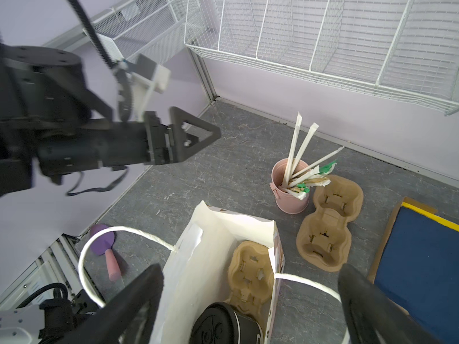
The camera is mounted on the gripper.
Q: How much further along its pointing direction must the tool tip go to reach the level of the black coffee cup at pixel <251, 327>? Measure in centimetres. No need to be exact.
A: around 12 centimetres
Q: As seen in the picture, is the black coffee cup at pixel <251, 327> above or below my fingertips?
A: below
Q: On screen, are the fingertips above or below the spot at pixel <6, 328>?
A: above
